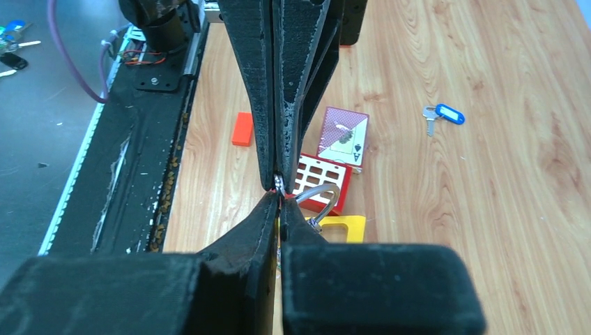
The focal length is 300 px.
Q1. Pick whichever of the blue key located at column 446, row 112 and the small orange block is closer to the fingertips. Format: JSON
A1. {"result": "small orange block"}

